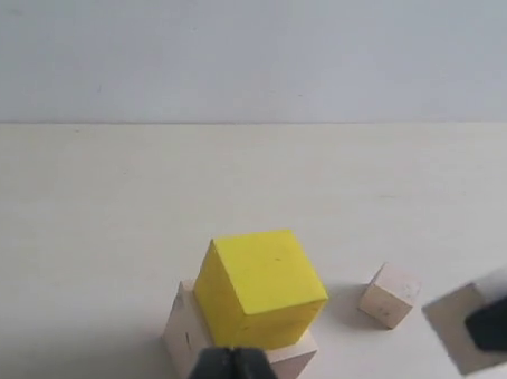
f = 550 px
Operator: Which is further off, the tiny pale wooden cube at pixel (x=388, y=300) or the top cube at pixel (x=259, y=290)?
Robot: The tiny pale wooden cube
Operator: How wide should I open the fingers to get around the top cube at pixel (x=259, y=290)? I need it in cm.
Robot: 8.8 cm
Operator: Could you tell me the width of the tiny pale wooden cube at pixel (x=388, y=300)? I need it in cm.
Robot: 4.2 cm
